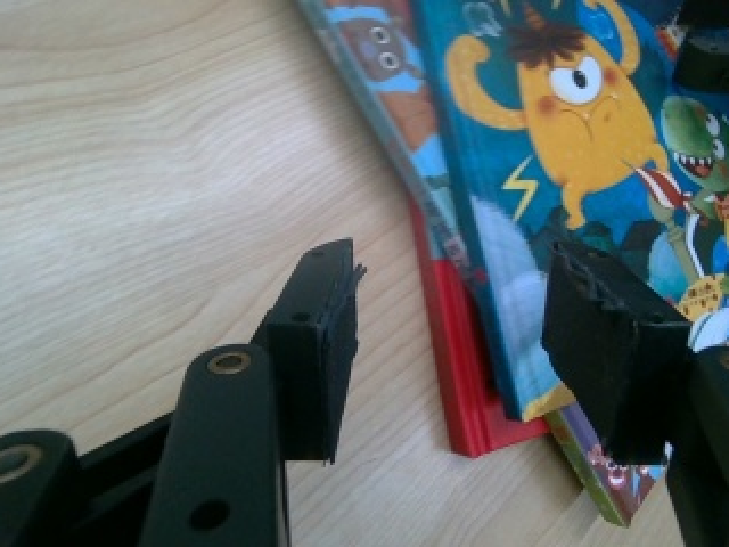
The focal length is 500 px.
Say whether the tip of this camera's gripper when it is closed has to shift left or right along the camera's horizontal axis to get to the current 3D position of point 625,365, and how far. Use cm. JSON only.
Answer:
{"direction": "right", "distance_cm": 2.1}

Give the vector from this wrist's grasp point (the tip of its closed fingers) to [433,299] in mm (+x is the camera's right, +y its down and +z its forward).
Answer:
(7, 8, 68)

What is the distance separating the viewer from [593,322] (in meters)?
0.08

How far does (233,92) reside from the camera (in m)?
0.17

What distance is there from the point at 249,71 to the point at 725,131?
0.24 meters

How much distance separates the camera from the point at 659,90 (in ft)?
0.74

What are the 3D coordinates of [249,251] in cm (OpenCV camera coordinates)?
(-3.6, -0.7, 16.1)

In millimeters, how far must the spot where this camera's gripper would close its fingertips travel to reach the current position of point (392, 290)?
69

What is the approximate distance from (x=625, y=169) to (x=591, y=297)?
0.483ft

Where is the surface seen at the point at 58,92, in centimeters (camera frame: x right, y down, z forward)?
(-8.7, -5.2, 14.8)

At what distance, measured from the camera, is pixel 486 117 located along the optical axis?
0.573ft

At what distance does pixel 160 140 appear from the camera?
0.16 metres

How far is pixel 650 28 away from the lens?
0.23 metres

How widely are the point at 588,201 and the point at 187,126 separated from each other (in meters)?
0.15

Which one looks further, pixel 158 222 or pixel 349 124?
pixel 349 124

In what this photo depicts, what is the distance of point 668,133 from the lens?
22.1 centimetres

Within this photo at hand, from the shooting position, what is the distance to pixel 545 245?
0.575ft

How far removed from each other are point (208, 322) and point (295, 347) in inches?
3.30

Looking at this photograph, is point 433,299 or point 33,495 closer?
point 33,495

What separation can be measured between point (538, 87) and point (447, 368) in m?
0.11

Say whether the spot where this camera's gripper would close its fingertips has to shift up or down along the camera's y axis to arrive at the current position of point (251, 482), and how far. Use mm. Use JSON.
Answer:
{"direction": "down", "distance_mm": 20}

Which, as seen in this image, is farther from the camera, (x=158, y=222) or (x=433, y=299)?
(x=433, y=299)

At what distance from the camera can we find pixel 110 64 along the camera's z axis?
15.5 cm

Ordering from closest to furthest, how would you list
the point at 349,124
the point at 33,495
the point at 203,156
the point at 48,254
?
the point at 33,495, the point at 48,254, the point at 203,156, the point at 349,124

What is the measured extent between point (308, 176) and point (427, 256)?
5.1cm

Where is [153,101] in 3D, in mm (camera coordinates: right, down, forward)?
(-65, -53, 158)

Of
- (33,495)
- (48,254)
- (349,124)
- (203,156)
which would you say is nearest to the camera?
(33,495)
